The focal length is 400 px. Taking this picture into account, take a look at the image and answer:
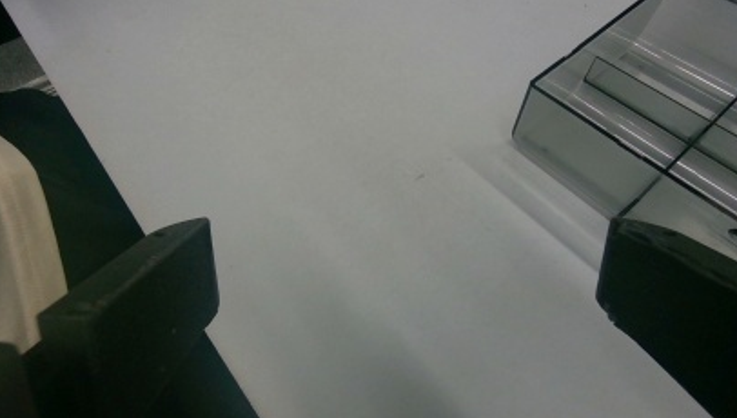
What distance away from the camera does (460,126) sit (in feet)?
0.71

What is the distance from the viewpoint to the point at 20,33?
0.903 feet

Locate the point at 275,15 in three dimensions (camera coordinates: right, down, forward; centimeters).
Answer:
(-6.4, -13.2, 26.9)

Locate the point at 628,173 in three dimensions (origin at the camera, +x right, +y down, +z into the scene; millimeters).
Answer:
(123, -17, 184)

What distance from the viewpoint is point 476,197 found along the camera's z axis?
0.633 ft

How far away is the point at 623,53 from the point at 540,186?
0.11 metres

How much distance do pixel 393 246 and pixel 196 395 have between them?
100 mm

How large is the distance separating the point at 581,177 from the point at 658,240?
5.22 inches

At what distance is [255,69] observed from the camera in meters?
0.24

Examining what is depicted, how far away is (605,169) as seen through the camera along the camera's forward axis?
191 mm

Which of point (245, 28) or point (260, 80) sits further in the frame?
point (245, 28)

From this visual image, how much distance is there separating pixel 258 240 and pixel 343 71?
0.12m

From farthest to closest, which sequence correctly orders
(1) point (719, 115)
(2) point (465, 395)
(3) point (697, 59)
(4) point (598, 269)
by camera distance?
(3) point (697, 59) > (1) point (719, 115) > (4) point (598, 269) > (2) point (465, 395)

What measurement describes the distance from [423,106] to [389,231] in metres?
0.08

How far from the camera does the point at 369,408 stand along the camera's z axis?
5.92 inches

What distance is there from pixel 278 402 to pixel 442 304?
2.99 inches

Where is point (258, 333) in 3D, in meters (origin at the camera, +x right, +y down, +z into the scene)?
(-0.046, 0.052, 0.166)

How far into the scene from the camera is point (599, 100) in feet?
0.70

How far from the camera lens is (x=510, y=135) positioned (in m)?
0.21

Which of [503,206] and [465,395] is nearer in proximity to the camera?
[465,395]

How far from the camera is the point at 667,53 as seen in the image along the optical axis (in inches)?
9.01

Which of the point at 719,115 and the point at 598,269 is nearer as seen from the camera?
the point at 598,269

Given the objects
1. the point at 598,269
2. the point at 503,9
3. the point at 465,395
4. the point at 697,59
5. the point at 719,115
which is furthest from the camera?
the point at 503,9
